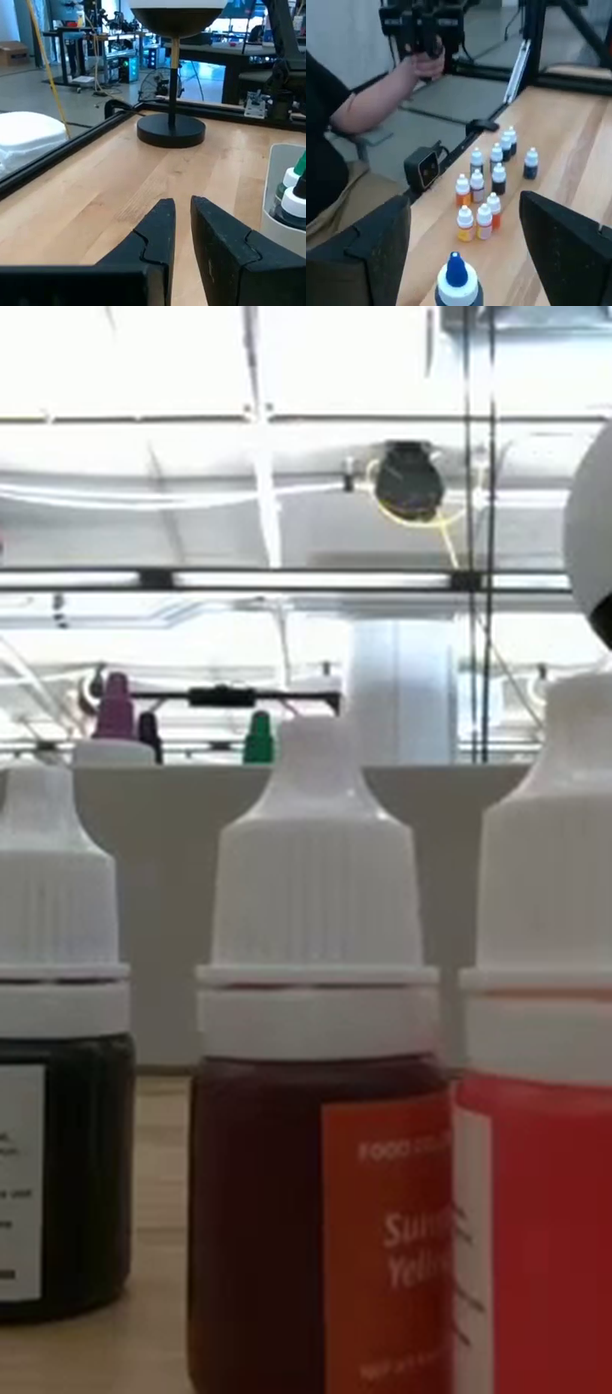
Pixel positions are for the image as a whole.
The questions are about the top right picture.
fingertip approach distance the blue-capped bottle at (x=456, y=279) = 0.043 m
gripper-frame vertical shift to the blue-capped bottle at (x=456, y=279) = down 0.082 m
